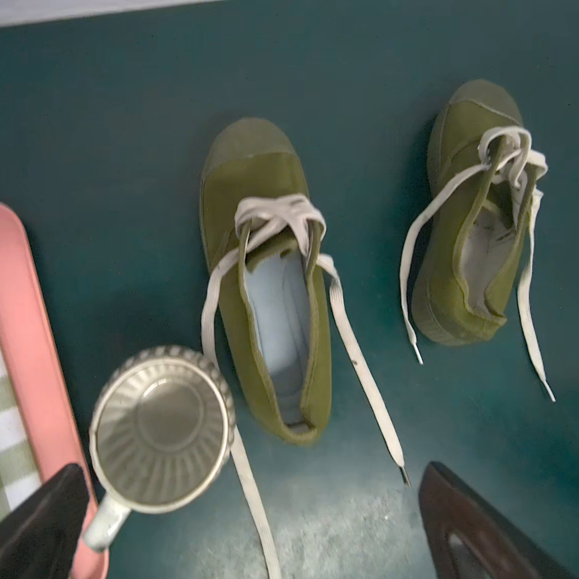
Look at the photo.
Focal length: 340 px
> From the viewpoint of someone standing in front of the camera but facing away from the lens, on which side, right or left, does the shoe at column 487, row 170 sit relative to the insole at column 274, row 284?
Right
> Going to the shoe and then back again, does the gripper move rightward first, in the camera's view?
Yes
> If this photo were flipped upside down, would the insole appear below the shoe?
No
